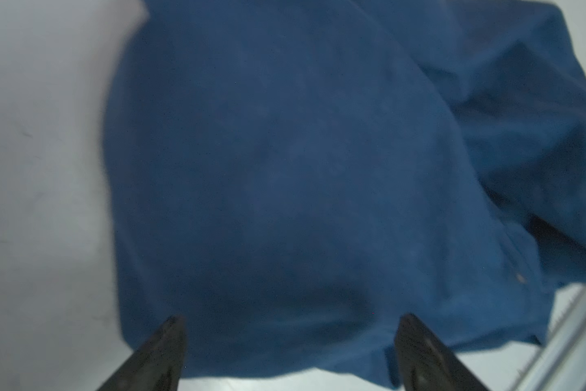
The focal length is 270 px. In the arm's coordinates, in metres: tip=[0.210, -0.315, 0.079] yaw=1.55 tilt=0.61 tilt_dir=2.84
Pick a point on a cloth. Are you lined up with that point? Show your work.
Cloth: pixel (286, 140)
Going straight down, the gripper lands at: (246, 265)
Gap right in the picture: about 0.010 m
Gap up in the picture: about 0.059 m
Picture right, in the arm's axes = (cos(yaw), sin(yaw)) = (cos(1.55), sin(1.55)) = (0.021, 1.000)
Picture up, in the arm's axes = (-sin(yaw), cos(yaw)) = (-1.000, 0.021)
Move = gap right * picture right + gap up * picture up = 0.010 * (0.021, 1.000) + 0.059 * (-1.000, 0.021) = (-0.059, 0.011) m
Goal = tip + move = (0.210, -0.315) + (-0.059, 0.011) = (0.151, -0.304) m
Distance to move = sqrt((-0.059)^2 + 0.011^2) = 0.060 m
Lined up (within 0.02 m)? 0.060 >= 0.02, so no
